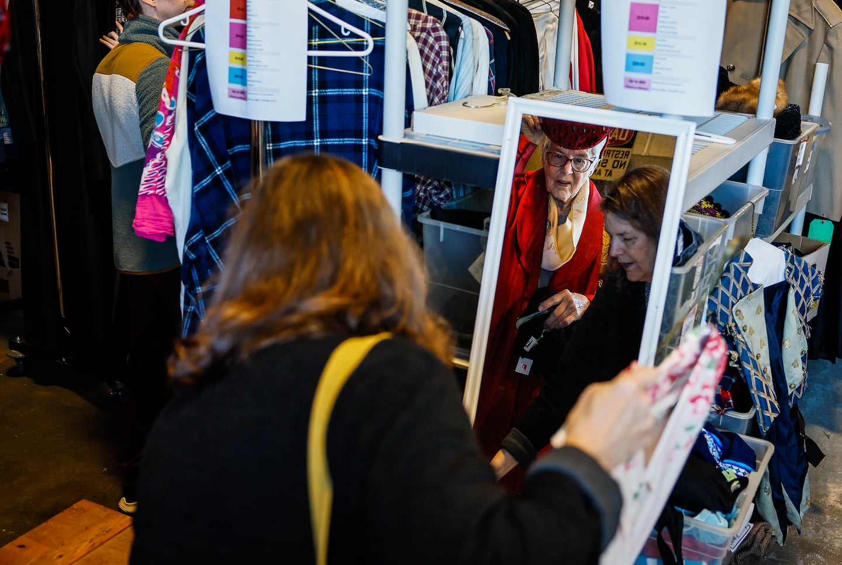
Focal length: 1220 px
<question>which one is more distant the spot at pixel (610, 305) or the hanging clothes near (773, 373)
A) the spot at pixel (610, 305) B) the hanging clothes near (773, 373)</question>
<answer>B</answer>
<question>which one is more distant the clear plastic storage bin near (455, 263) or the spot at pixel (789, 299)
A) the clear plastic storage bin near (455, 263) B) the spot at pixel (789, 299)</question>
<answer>B</answer>
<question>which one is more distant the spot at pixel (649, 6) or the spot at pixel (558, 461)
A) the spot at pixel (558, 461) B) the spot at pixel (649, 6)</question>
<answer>B</answer>
